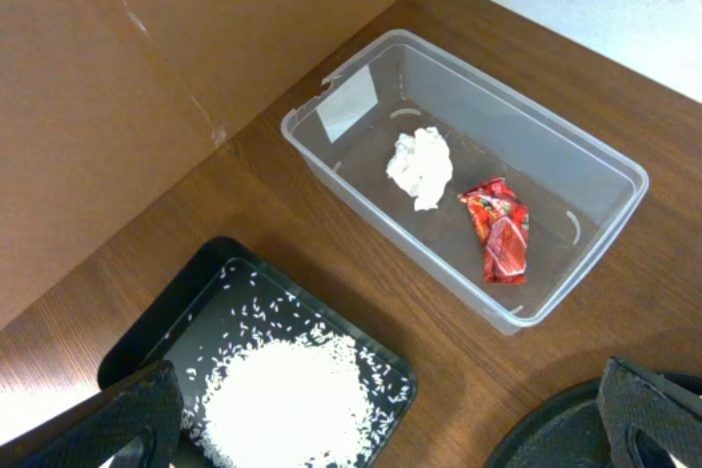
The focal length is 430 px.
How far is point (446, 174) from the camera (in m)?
0.49
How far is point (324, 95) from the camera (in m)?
0.47
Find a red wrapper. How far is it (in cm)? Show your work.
Location: (497, 212)
Opposite edges: (487, 182), (518, 282)
Size in the image = √((518 - 487)² + (282 - 182)²) = 105 px
Physical size ≈ 11.1 cm
Distance from the camera = focal length · physical size / size in the image = 430 · 11.1 / 105 = 45.5 cm
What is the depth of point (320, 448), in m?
0.39
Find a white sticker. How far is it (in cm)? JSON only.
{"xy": [353, 99], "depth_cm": 50.7}
